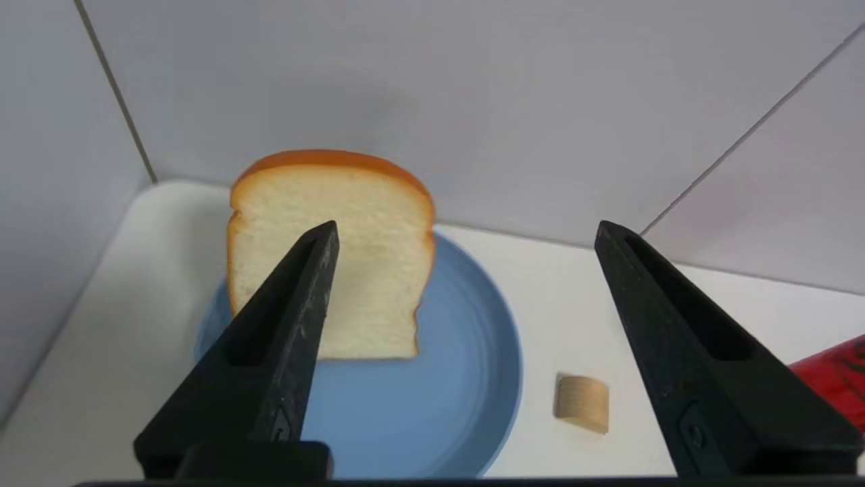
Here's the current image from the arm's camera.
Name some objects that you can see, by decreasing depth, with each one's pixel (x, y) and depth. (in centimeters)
small wooden cylinder: [582, 402], 29.3 cm
blue plate: [449, 410], 28.2 cm
bread slice: [384, 216], 21.8 cm

